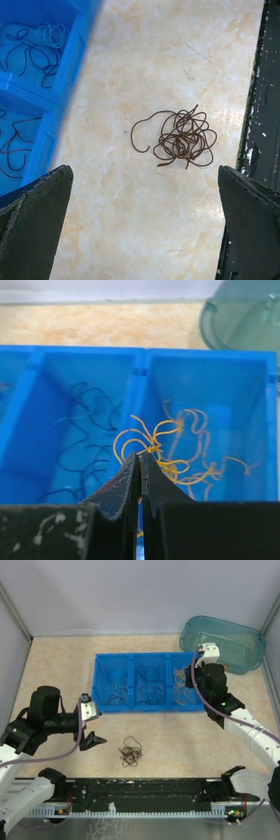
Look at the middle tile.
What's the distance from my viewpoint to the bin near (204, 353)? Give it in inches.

About 12 in from the camera.

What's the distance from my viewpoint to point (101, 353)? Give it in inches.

About 13 in from the camera.

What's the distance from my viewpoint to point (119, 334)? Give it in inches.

About 19 in from the camera.

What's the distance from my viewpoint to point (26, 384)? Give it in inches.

About 13 in from the camera.

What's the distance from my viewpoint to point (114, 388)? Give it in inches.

About 15 in from the camera.

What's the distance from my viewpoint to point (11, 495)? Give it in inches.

About 12 in from the camera.

